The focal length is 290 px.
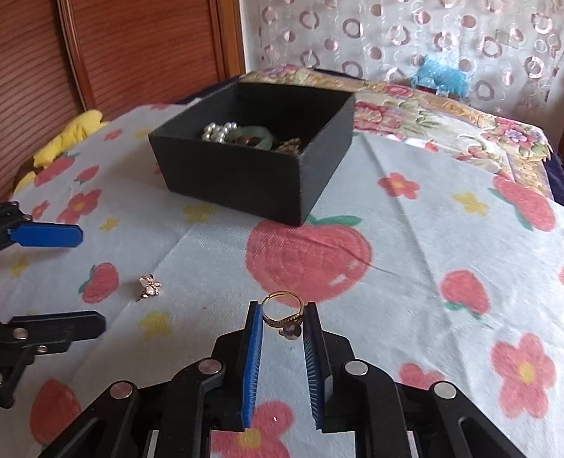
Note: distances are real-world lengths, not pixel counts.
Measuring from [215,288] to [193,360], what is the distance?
0.152 ft

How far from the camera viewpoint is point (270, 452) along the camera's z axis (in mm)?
100

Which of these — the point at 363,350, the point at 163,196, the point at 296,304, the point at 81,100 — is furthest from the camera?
the point at 81,100

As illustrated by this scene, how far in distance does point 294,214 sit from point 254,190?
31mm

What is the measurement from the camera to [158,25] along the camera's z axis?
0.830 metres

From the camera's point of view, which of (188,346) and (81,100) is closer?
(188,346)

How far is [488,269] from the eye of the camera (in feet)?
0.521

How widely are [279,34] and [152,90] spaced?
1.385 metres

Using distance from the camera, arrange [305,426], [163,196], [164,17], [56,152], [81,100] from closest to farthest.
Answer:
[305,426], [163,196], [56,152], [81,100], [164,17]

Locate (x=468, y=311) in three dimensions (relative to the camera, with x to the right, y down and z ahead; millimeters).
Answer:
(110, 48, 140)

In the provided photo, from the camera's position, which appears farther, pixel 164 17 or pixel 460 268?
pixel 164 17

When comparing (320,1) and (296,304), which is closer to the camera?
(296,304)

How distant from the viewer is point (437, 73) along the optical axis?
149.6 centimetres

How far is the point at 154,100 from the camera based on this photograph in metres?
0.975

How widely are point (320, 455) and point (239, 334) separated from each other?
7.0 cm

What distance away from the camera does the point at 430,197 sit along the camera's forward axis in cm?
21.2

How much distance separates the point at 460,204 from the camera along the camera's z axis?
20.5 centimetres

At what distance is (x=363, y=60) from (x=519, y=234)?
1.981 meters

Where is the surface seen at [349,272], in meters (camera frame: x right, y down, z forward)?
(0.040, 0.026, 0.168)

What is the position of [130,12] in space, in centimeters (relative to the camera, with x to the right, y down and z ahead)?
(-52.8, -76.3, 69.6)

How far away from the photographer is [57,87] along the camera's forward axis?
2.034ft

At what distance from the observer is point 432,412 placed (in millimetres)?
58

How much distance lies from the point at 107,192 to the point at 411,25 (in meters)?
1.999
